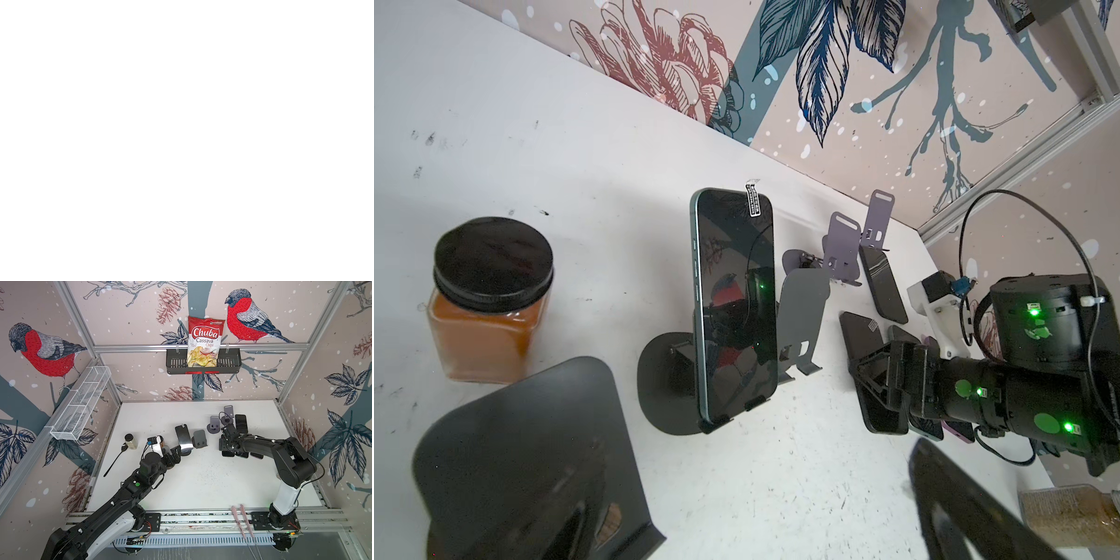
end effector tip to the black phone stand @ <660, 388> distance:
7.1 in
